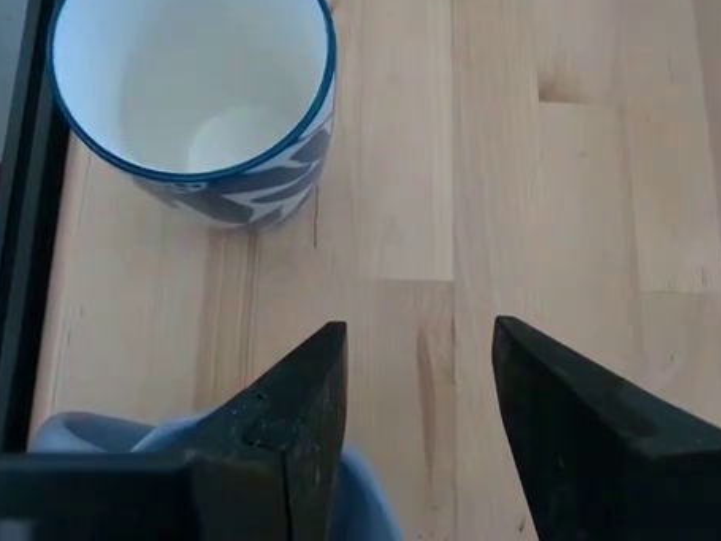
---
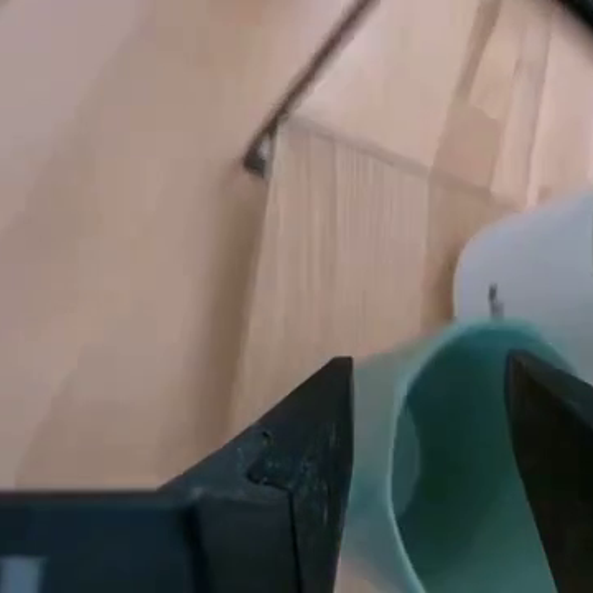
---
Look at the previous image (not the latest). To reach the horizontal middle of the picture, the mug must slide right.
